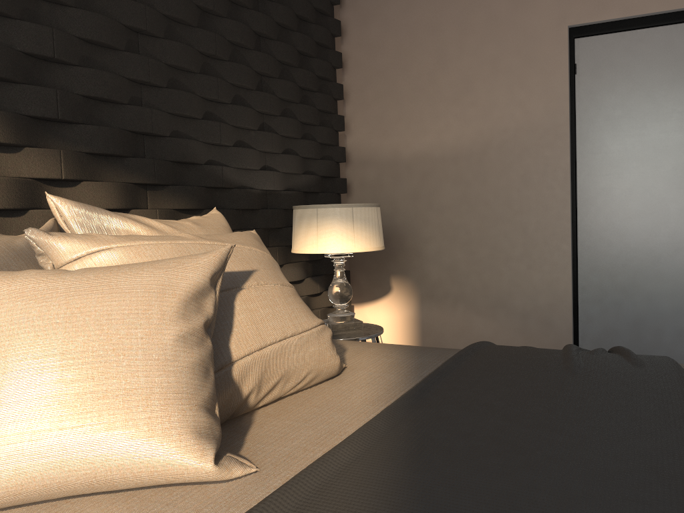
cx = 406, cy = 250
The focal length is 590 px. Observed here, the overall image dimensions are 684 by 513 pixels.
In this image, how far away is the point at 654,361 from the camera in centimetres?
166

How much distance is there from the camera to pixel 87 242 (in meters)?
1.24

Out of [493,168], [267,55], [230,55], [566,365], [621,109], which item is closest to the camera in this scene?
[566,365]

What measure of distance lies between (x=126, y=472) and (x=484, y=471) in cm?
55

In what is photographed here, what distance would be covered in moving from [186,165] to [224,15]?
77 centimetres

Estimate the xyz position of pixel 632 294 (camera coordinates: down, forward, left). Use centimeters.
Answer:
(25, 335, -129)

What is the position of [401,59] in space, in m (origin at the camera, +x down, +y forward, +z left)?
(-1.22, 3.77, 0.03)

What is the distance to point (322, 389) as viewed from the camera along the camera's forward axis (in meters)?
1.44

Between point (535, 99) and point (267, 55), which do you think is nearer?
point (267, 55)

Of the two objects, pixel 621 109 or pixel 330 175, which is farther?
pixel 330 175

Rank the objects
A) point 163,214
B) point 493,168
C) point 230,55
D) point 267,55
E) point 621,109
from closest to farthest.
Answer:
point 163,214, point 230,55, point 267,55, point 621,109, point 493,168

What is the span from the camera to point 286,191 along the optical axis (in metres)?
3.19

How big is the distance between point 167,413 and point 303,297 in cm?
242

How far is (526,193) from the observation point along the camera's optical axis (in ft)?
11.5

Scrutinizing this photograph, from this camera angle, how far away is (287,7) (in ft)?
10.5

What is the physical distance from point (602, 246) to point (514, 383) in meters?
2.22

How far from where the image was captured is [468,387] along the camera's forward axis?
1.36 meters

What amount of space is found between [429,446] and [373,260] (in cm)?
294

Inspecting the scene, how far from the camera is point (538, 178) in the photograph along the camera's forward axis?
11.4ft

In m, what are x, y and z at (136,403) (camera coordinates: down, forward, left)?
(0.23, 0.90, 0.41)

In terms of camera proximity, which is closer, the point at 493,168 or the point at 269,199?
the point at 269,199

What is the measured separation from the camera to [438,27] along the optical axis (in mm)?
3653

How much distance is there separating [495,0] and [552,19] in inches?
14.6
